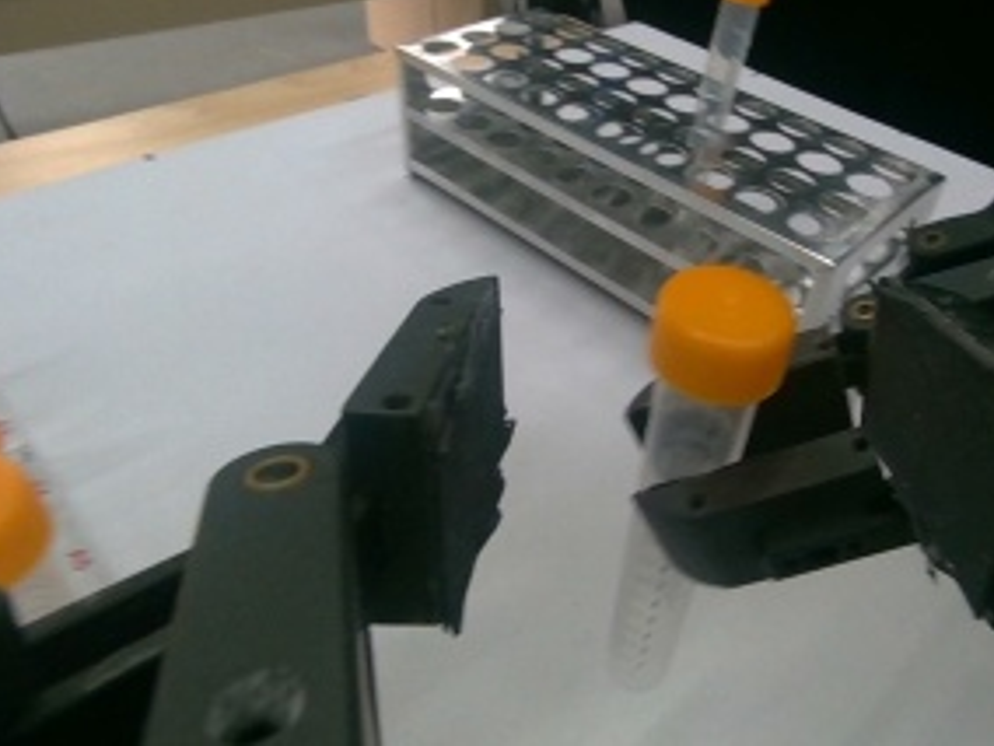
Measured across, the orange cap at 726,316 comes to 2.0 cm.
